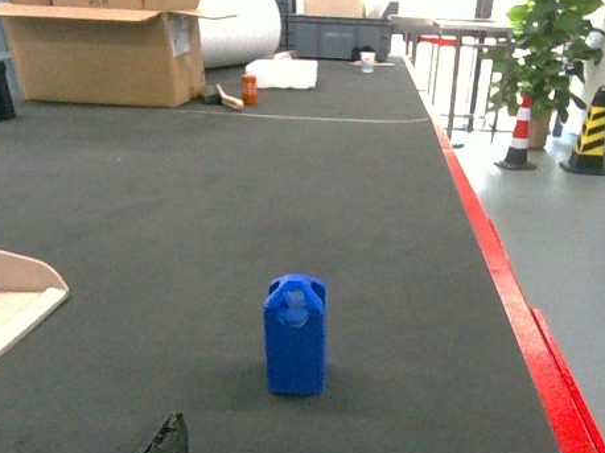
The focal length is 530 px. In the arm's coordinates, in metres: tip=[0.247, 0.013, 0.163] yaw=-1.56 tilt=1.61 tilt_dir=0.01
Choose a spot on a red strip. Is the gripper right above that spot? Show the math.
Red strip: at (540, 348)
Going straight down, the gripper lands: below the image
Offset right in the image ~ 0.172 m
Offset up in the image ~ 0.340 m
Image right, in the arm's axes = (cos(yaw), sin(yaw)) = (cos(-1.56), sin(-1.56)) = (0.011, -1.000)
Image up, in the arm's axes = (-sin(yaw), cos(yaw)) = (1.000, 0.011)
Move = offset right * image right + offset up * image up = 0.172 * (0.011, -1.000) + 0.340 * (1.000, 0.011) = (0.342, -0.168) m
Target = tip + move = (0.247, 0.013) + (0.342, -0.168) = (0.589, -0.155) m
Distance to move = sqrt(0.342**2 + (-0.168)**2) = 0.381 m
Lined up (within 0.02 m)? 0.381 >= 0.02, so no
